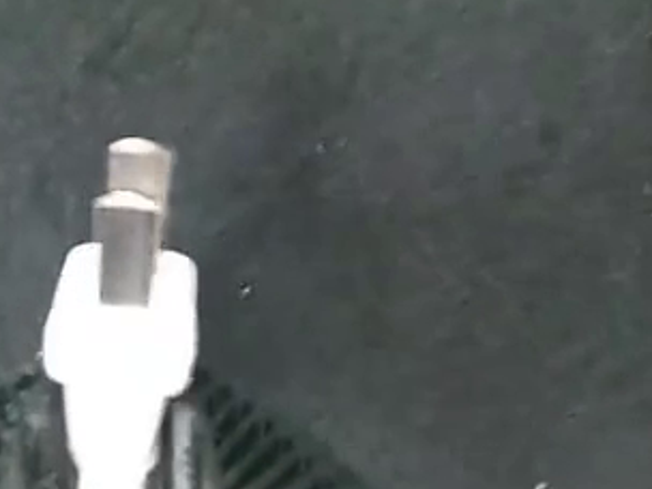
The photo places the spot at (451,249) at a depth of 150 mm.
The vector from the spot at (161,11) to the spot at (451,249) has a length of 55 mm.
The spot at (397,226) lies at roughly 147 mm from the camera.
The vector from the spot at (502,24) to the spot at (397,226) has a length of 31 mm.
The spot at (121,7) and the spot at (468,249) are 62 mm apart.
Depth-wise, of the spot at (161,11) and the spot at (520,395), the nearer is the spot at (161,11).
